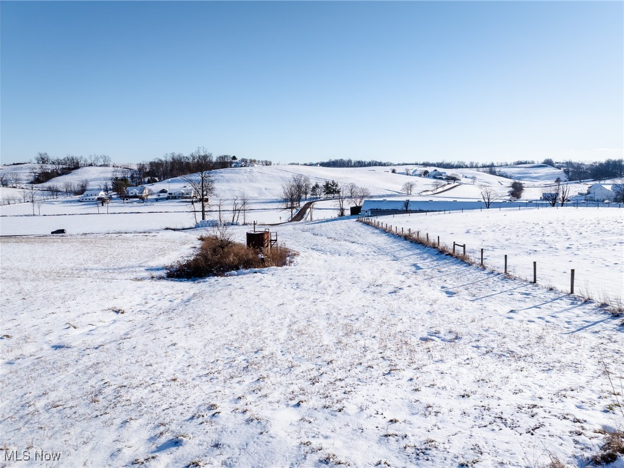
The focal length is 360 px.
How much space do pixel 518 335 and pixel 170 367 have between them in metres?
9.31

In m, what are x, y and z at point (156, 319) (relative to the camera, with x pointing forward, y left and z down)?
(13.03, 5.69, 3.13)

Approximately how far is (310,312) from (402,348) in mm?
4490

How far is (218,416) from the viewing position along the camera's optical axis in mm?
6387

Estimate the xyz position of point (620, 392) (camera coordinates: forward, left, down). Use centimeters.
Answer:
(662, -571, 293)

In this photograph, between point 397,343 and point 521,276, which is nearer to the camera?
point 397,343

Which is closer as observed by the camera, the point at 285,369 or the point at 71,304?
the point at 285,369

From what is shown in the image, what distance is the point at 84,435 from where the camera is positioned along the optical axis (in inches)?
243

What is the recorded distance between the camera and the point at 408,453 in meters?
5.10

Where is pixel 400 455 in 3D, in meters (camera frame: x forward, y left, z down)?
(5.07, -1.26, 3.15)

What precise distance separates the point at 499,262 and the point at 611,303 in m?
9.17

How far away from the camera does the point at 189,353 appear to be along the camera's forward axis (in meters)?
9.67

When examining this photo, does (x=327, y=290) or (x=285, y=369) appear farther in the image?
(x=327, y=290)

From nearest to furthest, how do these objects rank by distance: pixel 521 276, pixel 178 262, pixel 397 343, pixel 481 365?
pixel 481 365 → pixel 397 343 → pixel 521 276 → pixel 178 262

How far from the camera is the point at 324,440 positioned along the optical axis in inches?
217

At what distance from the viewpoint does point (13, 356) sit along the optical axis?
9.97m

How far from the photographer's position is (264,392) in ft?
24.0

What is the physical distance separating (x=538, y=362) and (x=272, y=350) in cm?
644

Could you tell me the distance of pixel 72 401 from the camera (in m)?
7.46

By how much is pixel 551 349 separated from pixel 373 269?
491 inches

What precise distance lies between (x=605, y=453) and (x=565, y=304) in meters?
9.18

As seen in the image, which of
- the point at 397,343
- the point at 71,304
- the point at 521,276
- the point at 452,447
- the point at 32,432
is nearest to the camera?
the point at 452,447

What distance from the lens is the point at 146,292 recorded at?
17.0m
